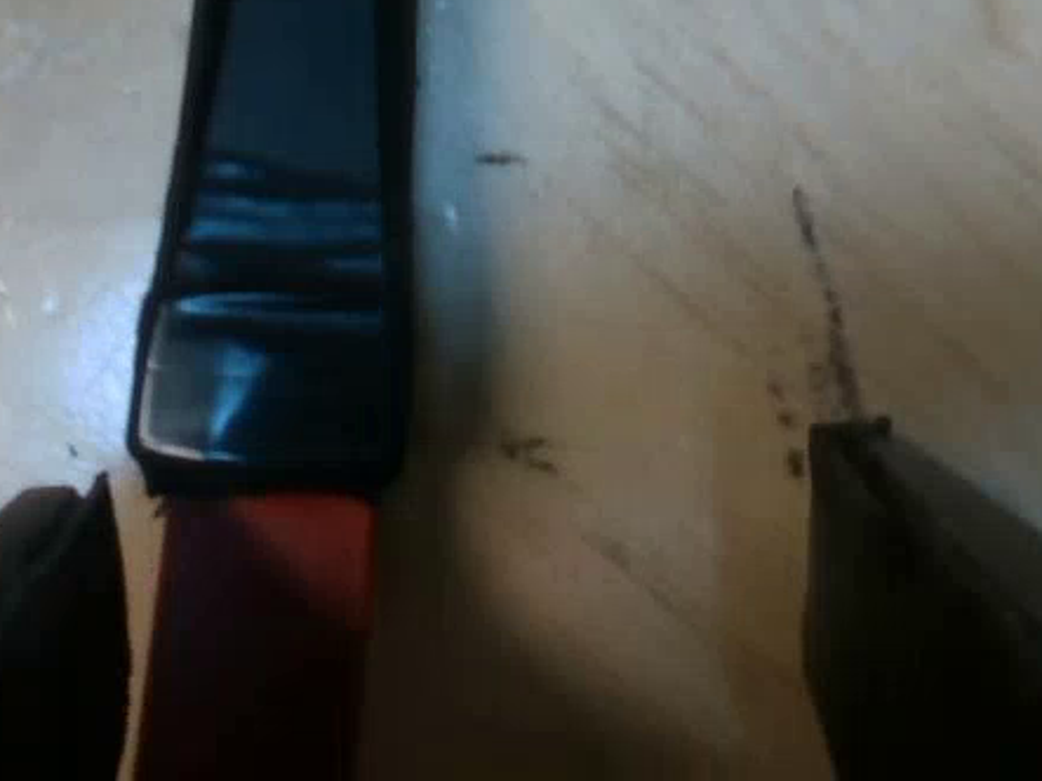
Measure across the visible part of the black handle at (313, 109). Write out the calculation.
Real size ≈ 2.1 cm
Opposite edges: (185, 97), (410, 119)
Size in the image = √((410 − 185)² + (119 − 97)²) = 226 px
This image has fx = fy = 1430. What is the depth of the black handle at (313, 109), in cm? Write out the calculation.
Depth = focal length × real size ÷ size in the image = 1430 × 2.1 ÷ 226 = 13.3 cm
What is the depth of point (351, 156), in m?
0.130
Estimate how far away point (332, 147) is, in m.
0.130
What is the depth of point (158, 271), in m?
0.128
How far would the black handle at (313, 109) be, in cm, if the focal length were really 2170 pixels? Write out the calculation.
Depth = focal length × real size ÷ size in the image = 2170 × 2.1 ÷ 226 = 20.2 cm
